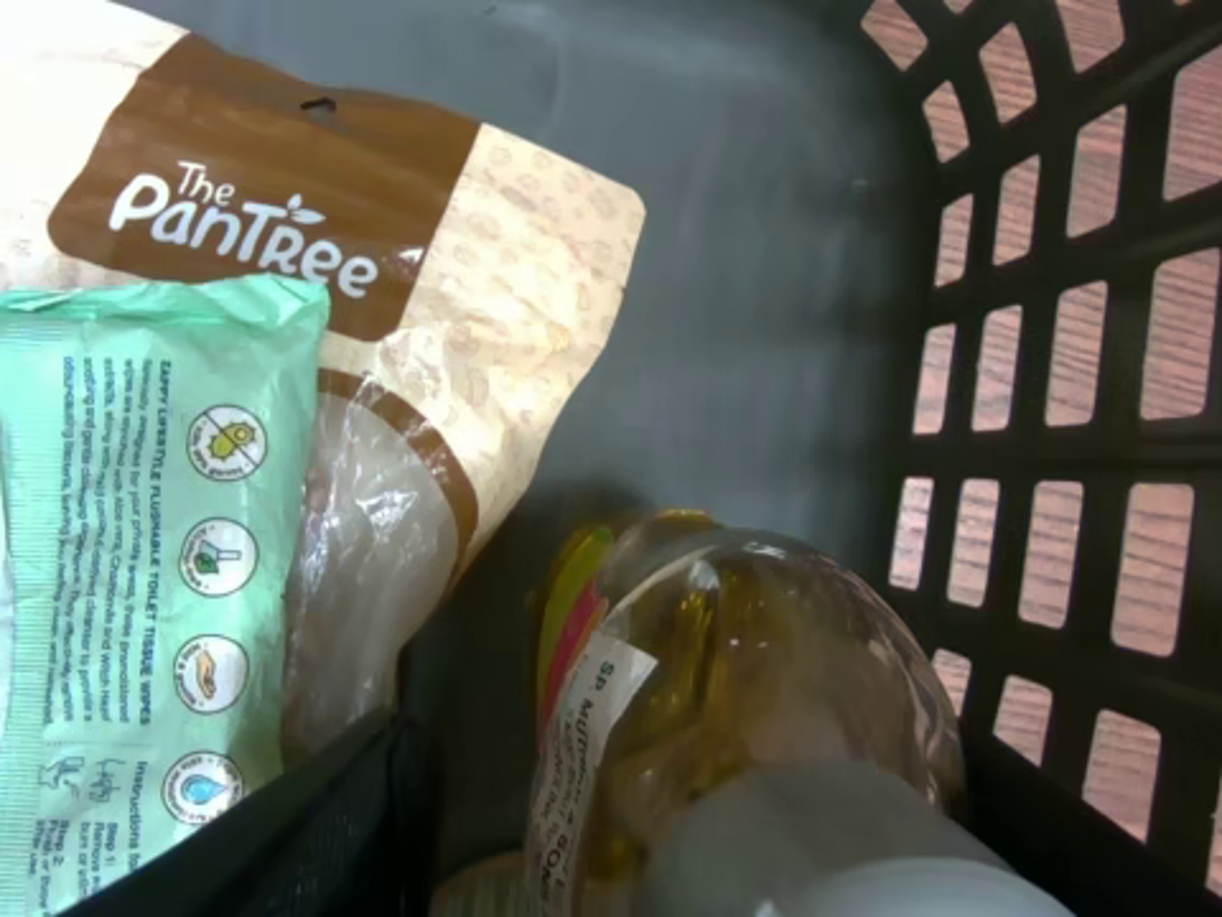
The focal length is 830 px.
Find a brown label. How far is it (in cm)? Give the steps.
Location: (260, 174)
Edge pixels: (100, 136), (430, 233)
Span in the image = sqrt((430 - 100)**2 + (233 - 136)**2) = 344 px
Physical span ~ 6.7 cm
Distance from the camera = focal length * physical span / span in the image = 830 * 6.7 / 344 = 16.2 cm
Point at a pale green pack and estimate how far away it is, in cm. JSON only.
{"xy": [87, 419], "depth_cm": 13.7}
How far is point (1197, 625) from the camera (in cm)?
11.9
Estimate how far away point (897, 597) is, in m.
0.193
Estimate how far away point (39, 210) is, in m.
0.159
